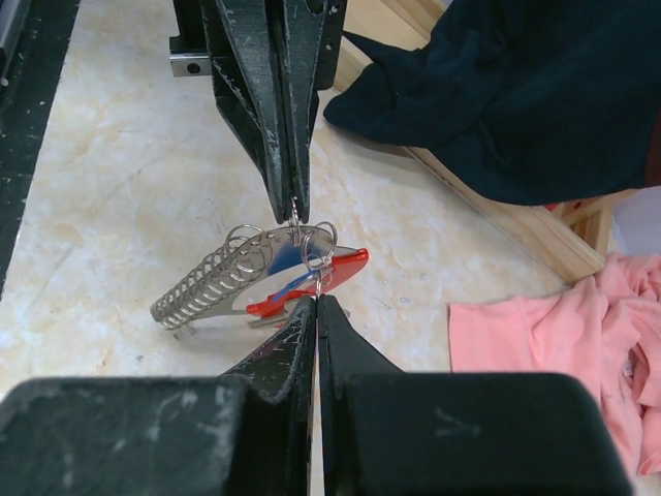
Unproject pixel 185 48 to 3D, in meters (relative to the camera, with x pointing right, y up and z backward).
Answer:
(-0.069, 0.096, -0.190)

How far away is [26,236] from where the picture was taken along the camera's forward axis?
27.6cm

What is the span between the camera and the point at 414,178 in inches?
18.17

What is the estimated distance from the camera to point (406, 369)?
354mm

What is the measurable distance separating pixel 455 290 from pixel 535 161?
146 millimetres

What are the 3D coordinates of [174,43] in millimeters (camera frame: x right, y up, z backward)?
(-74, 98, -190)

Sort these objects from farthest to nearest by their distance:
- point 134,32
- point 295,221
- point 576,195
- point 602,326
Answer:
1. point 602,326
2. point 134,32
3. point 576,195
4. point 295,221

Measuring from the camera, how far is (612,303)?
447 mm

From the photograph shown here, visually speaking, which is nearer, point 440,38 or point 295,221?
point 295,221

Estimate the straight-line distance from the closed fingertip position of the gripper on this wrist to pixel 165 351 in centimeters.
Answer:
18.0

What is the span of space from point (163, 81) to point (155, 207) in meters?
0.137

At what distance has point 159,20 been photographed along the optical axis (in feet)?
1.332

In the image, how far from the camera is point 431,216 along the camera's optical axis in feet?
1.466

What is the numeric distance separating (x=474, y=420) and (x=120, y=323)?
293mm

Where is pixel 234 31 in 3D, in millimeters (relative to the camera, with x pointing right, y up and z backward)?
(-33, 77, -141)

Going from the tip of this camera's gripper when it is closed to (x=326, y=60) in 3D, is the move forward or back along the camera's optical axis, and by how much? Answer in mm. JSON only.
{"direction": "forward", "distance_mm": 46}

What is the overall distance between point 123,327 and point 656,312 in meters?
0.522

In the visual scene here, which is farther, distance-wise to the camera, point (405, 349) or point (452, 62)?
point (452, 62)

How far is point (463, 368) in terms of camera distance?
0.376 metres

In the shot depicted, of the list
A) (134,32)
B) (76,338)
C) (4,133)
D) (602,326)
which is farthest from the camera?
(602,326)

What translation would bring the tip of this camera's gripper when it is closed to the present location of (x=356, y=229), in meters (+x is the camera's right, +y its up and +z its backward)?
(0.030, 0.041, -0.247)

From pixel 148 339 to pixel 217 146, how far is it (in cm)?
18.4

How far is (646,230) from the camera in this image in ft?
1.849

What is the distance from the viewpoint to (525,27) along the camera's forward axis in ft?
1.433

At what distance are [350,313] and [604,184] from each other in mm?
245

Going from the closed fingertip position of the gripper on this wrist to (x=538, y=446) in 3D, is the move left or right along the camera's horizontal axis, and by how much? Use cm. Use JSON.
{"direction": "right", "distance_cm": 2.0}
